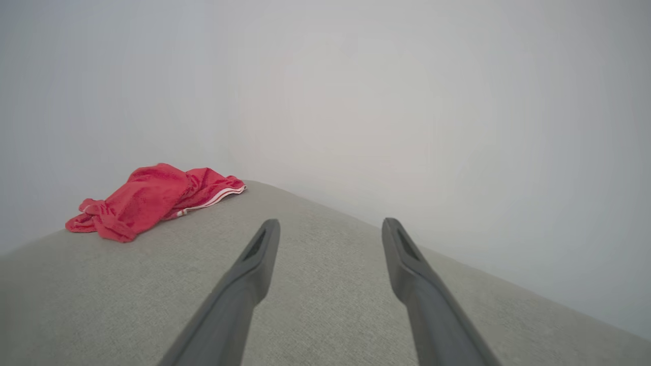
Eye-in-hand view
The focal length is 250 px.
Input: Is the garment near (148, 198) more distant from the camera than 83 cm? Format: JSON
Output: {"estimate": false}
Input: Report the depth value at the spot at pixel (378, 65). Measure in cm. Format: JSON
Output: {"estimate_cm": 52.6}
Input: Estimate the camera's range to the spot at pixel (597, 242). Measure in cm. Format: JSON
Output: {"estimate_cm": 40.2}
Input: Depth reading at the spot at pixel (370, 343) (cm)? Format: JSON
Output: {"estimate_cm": 24.9}
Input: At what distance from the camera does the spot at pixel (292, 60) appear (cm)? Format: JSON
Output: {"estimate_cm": 64.2}
